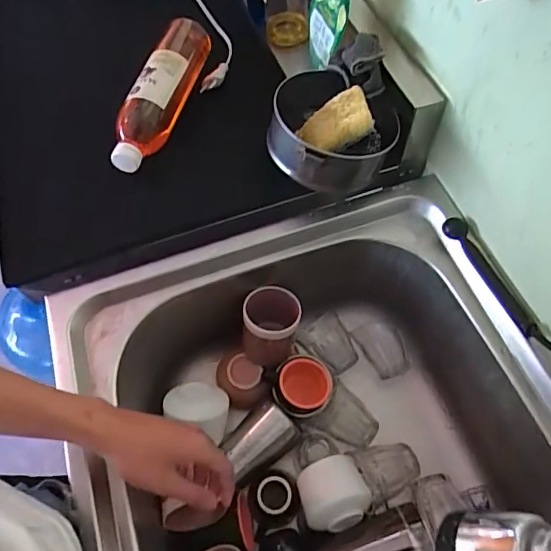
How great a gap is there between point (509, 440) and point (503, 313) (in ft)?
0.44

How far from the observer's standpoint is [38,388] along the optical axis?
0.40 meters

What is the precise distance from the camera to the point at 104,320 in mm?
537

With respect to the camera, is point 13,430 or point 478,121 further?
point 478,121

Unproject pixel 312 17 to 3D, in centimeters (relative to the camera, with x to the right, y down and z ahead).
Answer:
(4.8, -33.0, 61.6)

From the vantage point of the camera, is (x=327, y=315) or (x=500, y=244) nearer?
(x=500, y=244)

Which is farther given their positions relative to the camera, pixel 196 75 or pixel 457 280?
pixel 196 75

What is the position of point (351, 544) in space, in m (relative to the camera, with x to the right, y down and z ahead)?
(0.084, 0.297, 0.531)

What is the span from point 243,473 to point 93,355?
9.00 inches

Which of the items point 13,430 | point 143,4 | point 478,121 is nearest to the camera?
point 13,430

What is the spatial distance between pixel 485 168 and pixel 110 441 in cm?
45.7

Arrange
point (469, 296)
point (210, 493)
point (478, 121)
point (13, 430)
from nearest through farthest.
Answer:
point (13, 430)
point (210, 493)
point (478, 121)
point (469, 296)

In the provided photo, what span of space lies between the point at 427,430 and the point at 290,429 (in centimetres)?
19.8

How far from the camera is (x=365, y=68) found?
0.54m

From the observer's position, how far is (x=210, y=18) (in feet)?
2.34

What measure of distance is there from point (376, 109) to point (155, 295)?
339 millimetres

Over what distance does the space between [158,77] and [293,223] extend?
24.4cm

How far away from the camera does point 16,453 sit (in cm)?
48.4

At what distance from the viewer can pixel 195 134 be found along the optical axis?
694mm

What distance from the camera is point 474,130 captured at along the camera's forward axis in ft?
1.66

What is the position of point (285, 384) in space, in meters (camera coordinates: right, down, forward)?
(0.013, 0.141, 0.621)

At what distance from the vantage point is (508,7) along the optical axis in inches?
15.07

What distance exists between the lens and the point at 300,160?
0.53 m
